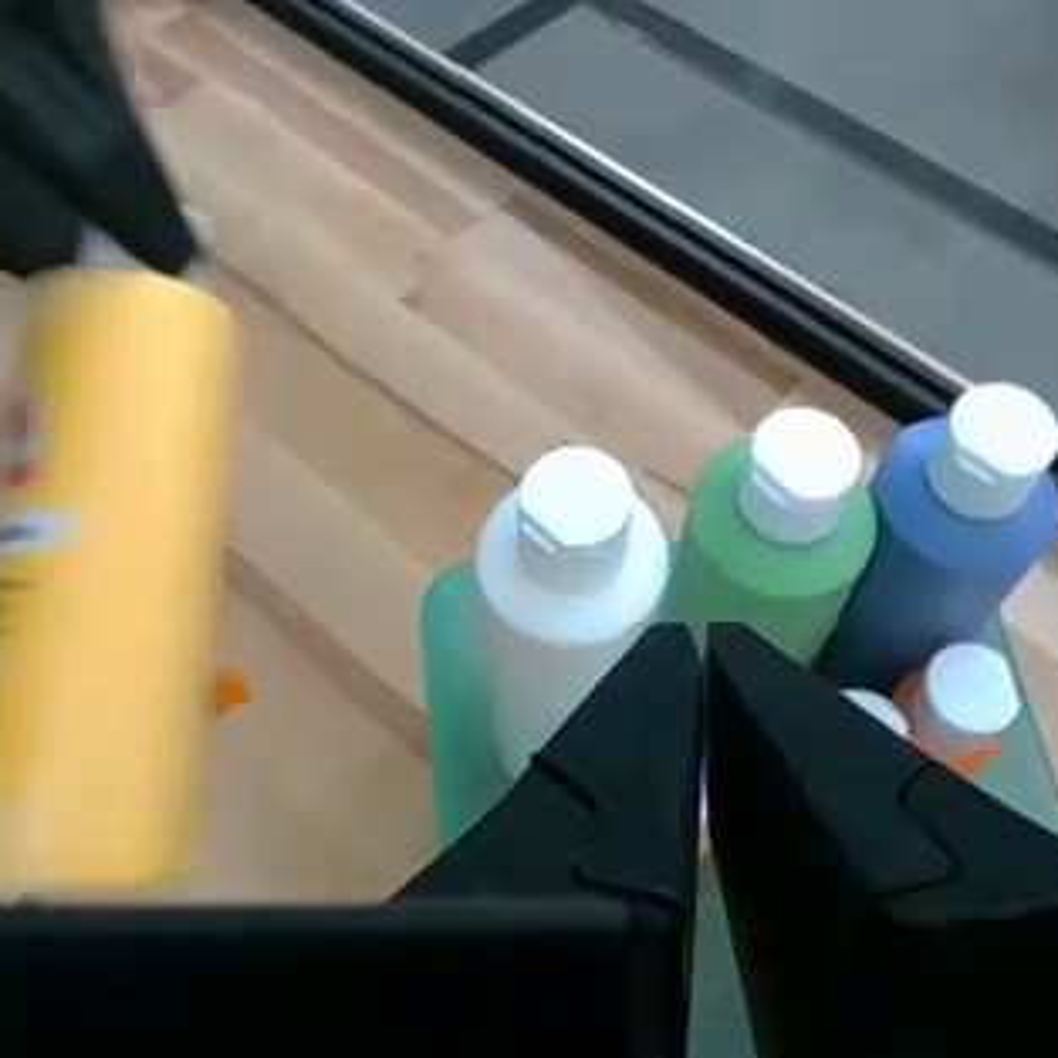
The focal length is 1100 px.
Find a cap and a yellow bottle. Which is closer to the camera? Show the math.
Cap: pixel (995, 454), depth ≈ 26.8 cm
Yellow bottle: pixel (99, 589), depth ≈ 23.2 cm
Comparison: 23.2 < 26.8
Closer to the camera: yellow bottle
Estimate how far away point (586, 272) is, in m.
0.517
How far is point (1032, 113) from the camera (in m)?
1.933
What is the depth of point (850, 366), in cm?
47.8
